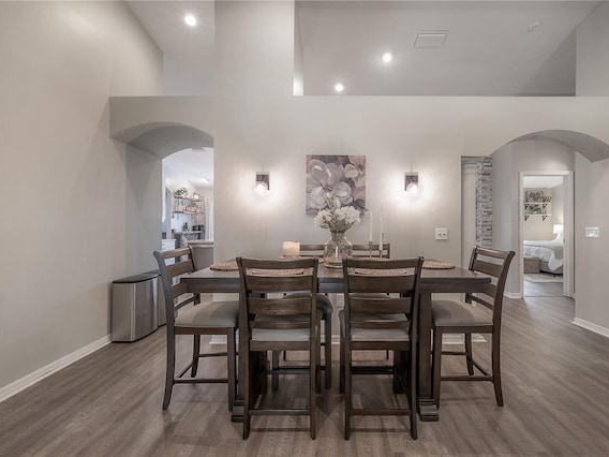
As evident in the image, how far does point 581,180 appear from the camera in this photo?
141 inches

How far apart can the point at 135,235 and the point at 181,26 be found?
2704mm

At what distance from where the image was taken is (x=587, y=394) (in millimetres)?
2090

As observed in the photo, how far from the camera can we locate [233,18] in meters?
3.28

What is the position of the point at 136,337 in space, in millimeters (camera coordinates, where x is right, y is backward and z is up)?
(-1766, -3231, -1146)

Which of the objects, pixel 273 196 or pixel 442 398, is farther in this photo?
pixel 273 196

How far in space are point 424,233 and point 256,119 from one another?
213 cm

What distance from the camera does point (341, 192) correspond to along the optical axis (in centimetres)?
315

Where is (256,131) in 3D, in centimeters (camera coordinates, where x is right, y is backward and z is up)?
(-50, -320, 103)

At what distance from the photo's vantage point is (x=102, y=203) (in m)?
3.13

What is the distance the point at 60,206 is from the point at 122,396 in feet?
5.43

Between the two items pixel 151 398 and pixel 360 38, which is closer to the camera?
pixel 151 398

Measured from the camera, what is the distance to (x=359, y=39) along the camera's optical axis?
12.5 feet

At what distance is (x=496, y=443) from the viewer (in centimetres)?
163

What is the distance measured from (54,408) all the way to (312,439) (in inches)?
68.1

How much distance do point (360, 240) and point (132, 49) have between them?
361cm

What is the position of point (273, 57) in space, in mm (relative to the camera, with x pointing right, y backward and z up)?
(-324, -3239, 1832)

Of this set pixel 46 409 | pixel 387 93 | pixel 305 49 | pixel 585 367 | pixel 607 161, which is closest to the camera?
pixel 46 409

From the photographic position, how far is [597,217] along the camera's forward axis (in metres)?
3.34

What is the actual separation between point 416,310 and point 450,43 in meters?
3.82

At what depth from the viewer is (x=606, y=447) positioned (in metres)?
1.58

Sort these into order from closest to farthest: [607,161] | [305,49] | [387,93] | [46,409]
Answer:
[46,409]
[607,161]
[305,49]
[387,93]
